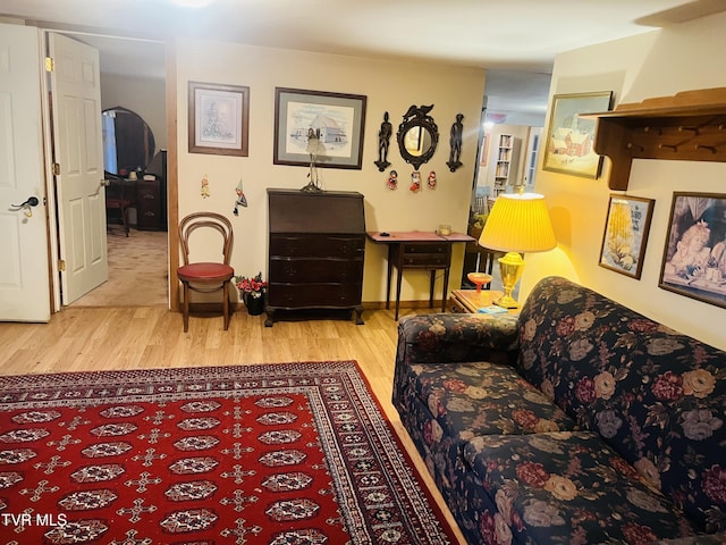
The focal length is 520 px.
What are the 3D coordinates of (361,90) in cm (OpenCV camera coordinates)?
(-1, -147, 423)

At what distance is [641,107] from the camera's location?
227cm

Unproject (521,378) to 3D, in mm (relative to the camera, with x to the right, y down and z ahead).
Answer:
(742, 497, 2459)

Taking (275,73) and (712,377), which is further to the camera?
(275,73)

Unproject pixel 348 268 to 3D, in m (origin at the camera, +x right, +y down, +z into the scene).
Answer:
(-0.11, -0.03, 4.09)

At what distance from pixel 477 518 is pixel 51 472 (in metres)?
1.74

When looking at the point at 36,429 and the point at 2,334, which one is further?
the point at 2,334

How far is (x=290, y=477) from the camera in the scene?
228cm

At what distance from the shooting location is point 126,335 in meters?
3.73

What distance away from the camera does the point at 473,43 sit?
3256mm

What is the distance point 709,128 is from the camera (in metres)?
2.02

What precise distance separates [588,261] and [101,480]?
2536 millimetres

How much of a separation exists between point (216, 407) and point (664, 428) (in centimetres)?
210

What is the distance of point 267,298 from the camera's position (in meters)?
4.04

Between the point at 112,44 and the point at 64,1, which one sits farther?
the point at 112,44

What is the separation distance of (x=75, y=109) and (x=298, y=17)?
2.18m

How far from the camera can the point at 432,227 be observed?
465 cm

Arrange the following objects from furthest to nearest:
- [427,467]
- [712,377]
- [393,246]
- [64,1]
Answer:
1. [393,246]
2. [64,1]
3. [427,467]
4. [712,377]

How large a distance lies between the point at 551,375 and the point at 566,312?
293 millimetres

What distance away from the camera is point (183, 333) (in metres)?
3.84

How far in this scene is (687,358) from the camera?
5.88 feet

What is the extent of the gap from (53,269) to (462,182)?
3369 mm

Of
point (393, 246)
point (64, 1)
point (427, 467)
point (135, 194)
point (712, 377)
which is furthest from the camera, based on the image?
point (135, 194)
